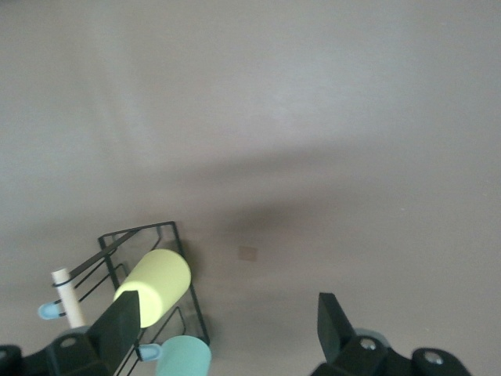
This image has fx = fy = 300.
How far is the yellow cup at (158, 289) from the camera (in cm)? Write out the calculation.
True size: about 6.9 cm
Edge pixels: (135, 266), (174, 305)
Apparent size = sqrt((174 - 135)^2 + (305 - 266)^2) = 55 px
Depth = focal length * true size / apparent size = 300 * 6.9 / 55 = 37.6 cm
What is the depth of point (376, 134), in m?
0.416
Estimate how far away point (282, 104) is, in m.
0.421
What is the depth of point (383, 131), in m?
0.414
